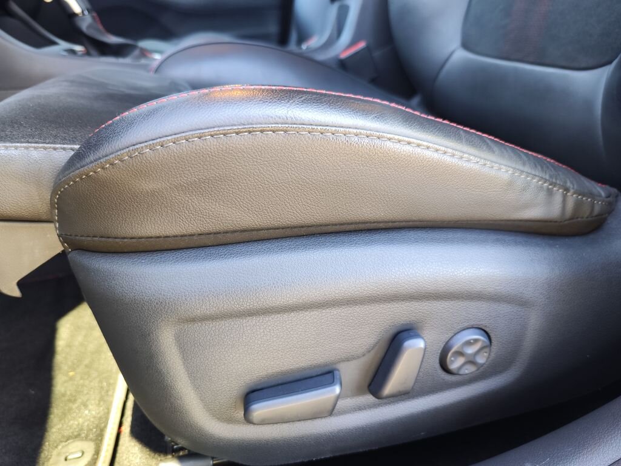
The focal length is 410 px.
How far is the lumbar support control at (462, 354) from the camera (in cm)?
36.1
